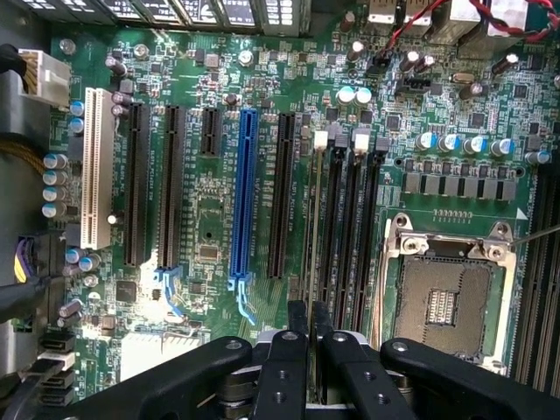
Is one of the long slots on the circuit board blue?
Yes, one of the long slots is blue.

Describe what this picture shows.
A black gripper reaches over a computer motherboard with rows of long slots, an empty processor socket and many small electronic parts.

How far is the point at column 358, row 374 to the point at column 83, row 57? Report lengths in inches. Digits only.
8.1

